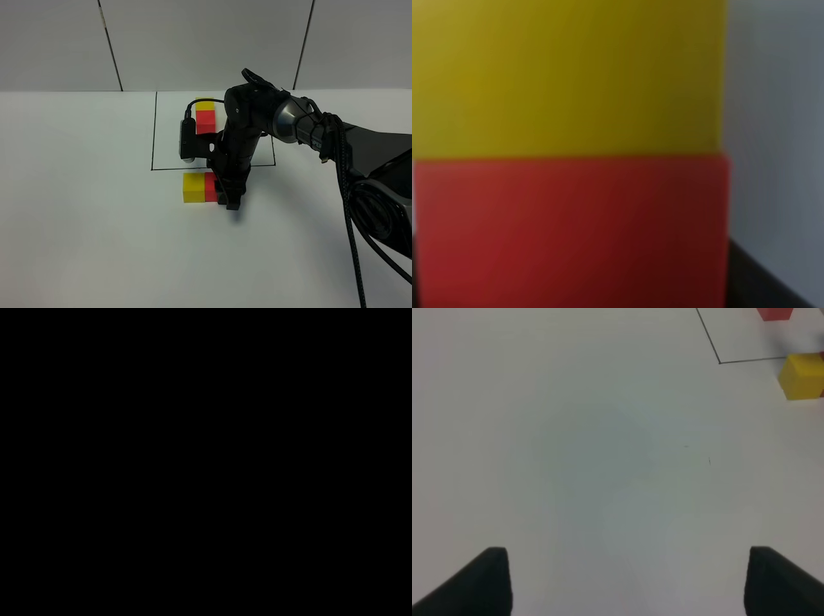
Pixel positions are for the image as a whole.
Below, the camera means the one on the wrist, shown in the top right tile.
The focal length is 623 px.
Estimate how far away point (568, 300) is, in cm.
8.2
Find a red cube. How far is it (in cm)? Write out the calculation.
Pixel: (571, 234)
Edges: (416, 244), (726, 244)
Size in pixels = 726 − 416 = 310 px
Actual size ≈ 4.0 cm
Distance from the camera = focal length × actual size ÷ size in pixels = 623 × 4.0 ÷ 310 = 8.0 cm
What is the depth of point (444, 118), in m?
0.077
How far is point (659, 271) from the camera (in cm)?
8.2
